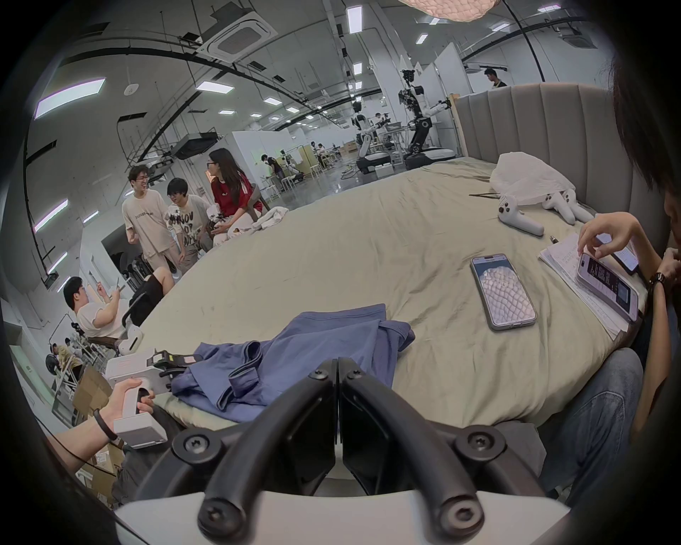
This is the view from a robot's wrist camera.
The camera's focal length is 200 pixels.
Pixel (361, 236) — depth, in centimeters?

About 53.8 cm.

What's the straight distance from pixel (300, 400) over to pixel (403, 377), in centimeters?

About 19.1 cm.

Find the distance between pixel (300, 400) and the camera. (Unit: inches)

About 2.6 in.

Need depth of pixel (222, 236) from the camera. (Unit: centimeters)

About 141.0 cm.

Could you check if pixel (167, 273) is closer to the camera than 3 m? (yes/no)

Yes.

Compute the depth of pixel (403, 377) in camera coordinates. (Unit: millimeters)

About 214 mm.

